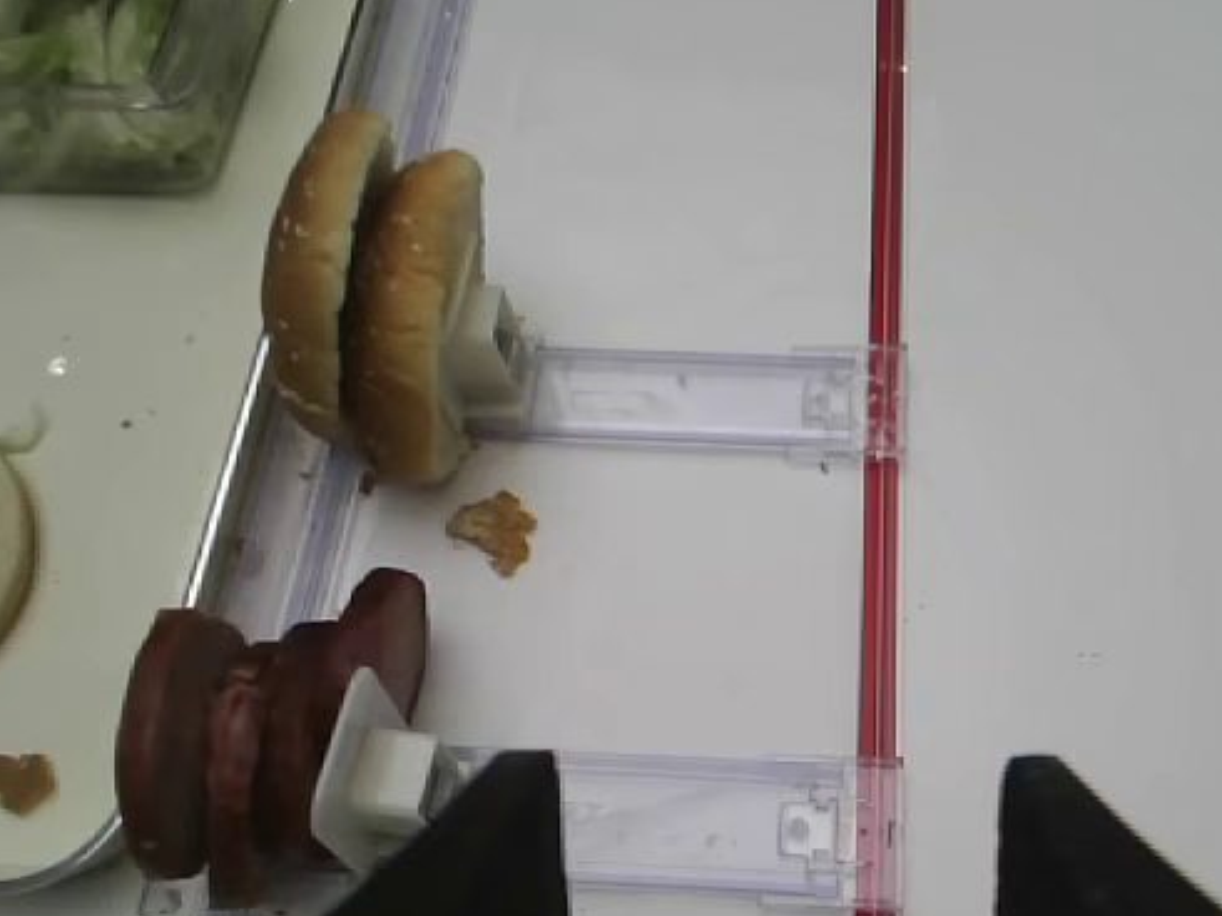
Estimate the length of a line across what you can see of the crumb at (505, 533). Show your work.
Real size ≈ 2.3 cm
Endpoints: (470, 505), (529, 551)
Apparent size = sqrt((529 - 470)^2 + (551 - 505)^2) = 75 px
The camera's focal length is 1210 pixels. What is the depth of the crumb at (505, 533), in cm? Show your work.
Depth = focal length * real size / apparent size = 1210 * 2.3 / 75 = 37.1 cm
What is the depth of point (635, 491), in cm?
36.4
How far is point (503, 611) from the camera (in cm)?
34.7
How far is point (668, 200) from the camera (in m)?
0.41
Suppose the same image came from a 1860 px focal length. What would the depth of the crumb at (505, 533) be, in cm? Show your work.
Depth = focal length * real size / apparent size = 1860 * 2.3 / 75 = 57.0 cm
